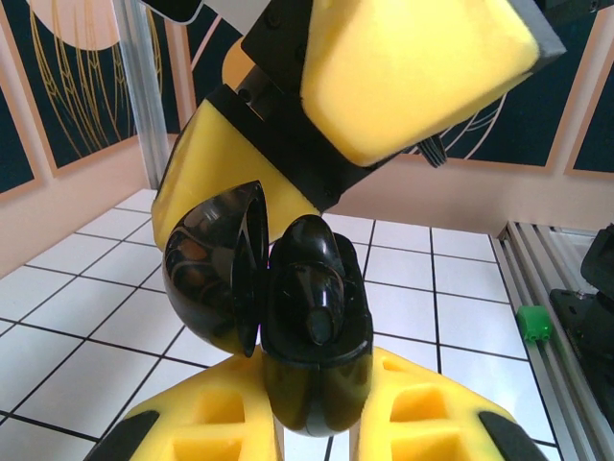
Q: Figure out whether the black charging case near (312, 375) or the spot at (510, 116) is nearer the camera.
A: The black charging case near (312, 375).
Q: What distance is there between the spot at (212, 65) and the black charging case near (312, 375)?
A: Approximately 764 mm.
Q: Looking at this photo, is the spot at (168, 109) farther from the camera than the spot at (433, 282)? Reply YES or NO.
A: YES.
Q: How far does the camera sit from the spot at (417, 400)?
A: Approximately 70 mm.
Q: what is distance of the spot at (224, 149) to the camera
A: Approximately 124 mm.
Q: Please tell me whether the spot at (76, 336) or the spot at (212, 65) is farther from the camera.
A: The spot at (212, 65).
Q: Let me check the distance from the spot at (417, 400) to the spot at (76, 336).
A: Approximately 483 mm.
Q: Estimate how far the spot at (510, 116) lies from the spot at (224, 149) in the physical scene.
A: Approximately 650 mm.
